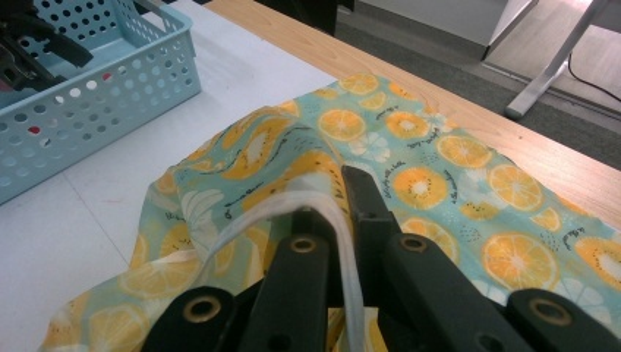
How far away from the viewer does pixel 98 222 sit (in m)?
0.280

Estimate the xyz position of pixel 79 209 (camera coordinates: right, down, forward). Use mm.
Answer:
(-210, 31, 288)

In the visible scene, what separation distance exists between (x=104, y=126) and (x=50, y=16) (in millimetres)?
202

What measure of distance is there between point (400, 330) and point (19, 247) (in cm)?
33.1

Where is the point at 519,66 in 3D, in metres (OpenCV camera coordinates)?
(0.968, -0.502, 1.462)

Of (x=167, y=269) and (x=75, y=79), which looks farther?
(x=75, y=79)

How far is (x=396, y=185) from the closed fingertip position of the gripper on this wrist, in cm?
19.5

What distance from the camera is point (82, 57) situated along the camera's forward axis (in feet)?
1.258

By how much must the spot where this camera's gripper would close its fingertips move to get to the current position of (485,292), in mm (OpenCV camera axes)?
(120, 79, 119)

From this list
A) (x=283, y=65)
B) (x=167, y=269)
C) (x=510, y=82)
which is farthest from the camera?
(x=510, y=82)

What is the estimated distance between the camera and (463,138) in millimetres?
330

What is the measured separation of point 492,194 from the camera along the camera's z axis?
0.288 metres

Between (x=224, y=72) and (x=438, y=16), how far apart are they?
57.58 inches

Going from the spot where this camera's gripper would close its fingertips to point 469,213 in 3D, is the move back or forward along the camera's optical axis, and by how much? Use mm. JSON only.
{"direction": "forward", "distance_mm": 164}

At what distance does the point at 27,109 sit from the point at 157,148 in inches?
4.17

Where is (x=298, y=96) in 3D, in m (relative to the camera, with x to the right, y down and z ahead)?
(-0.014, -0.095, 0.382)

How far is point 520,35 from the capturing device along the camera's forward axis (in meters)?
1.609

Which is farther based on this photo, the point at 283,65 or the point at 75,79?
the point at 283,65

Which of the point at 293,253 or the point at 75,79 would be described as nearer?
the point at 293,253

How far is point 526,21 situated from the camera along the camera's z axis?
1698 mm

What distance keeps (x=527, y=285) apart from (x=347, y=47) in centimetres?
37.8

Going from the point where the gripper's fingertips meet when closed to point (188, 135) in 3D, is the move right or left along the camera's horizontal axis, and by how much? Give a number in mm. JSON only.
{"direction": "left", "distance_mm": 140}

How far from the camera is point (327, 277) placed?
61 millimetres

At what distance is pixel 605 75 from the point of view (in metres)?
1.404

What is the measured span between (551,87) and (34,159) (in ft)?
5.629

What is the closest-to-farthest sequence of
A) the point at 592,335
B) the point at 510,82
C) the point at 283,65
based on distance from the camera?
the point at 592,335 < the point at 283,65 < the point at 510,82

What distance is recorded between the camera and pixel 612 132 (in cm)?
121.5
